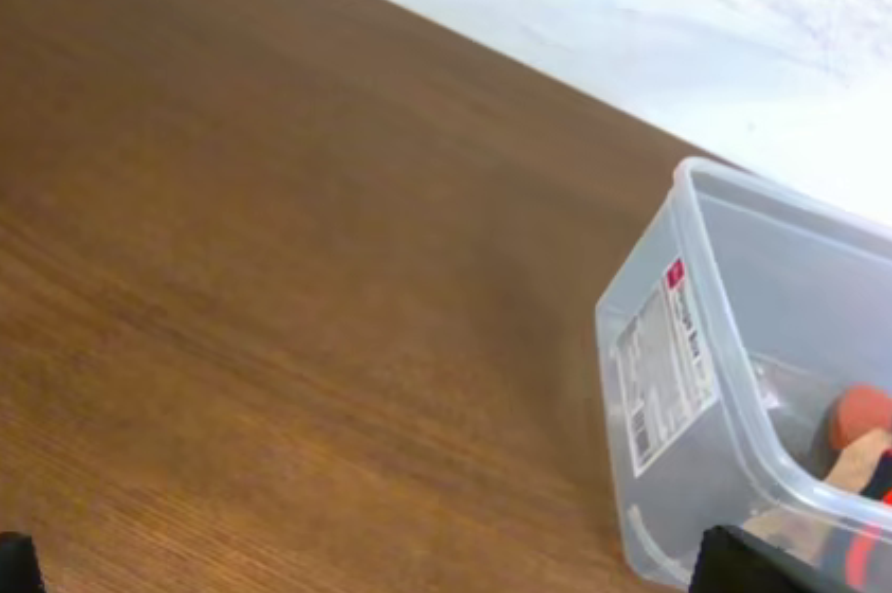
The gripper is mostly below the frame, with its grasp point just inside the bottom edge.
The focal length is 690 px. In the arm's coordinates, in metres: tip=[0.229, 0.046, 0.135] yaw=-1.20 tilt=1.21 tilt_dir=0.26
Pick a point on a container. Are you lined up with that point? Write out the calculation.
Container: at (774, 303)
Where the gripper would land if it went straight down: below the picture
Offset right in the picture ≈ 0.261 m
Offset up in the picture ≈ 0.221 m
Picture right, in the arm's axes = (cos(yaw), sin(yaw)) = (cos(-1.20), sin(-1.20)) = (0.362, -0.932)
Picture up, in the arm's axes = (-sin(yaw), cos(yaw)) = (0.932, 0.362)
Move = offset right · picture right + offset up · picture up = 0.261 · (0.362, -0.932) + 0.221 · (0.932, 0.362) = (0.300, -0.163) m
Goal = tip + move = (0.229, 0.046) + (0.300, -0.163) = (0.529, -0.117) m
Distance to move = √(0.300² + (-0.163)²) = 0.341 m
Lined up (within 0.02 m)? 0.341 ≥ 0.02, so no
